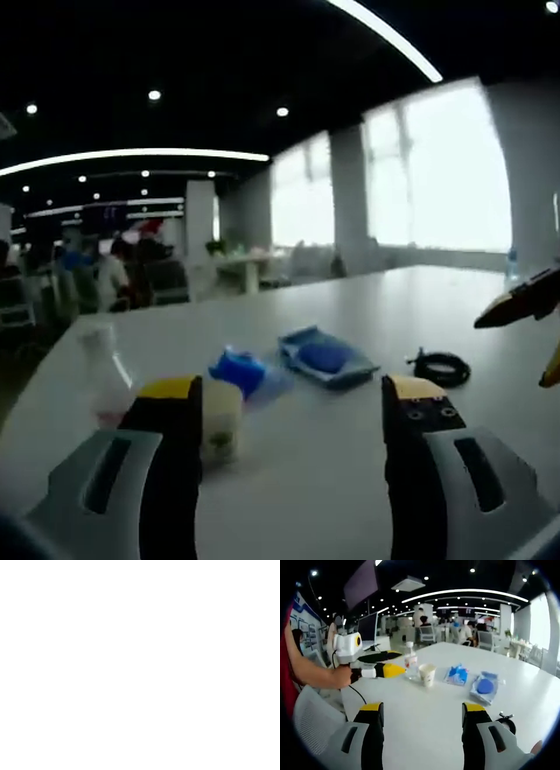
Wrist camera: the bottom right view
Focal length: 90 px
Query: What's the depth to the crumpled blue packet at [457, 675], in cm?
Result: 38.0 cm
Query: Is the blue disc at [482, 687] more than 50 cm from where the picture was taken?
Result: no
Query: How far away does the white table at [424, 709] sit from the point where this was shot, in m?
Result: 0.283 m
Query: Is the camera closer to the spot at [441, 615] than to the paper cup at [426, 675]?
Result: no
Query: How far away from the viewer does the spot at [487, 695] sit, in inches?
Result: 11.5 in
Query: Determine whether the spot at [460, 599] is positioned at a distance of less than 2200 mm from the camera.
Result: no
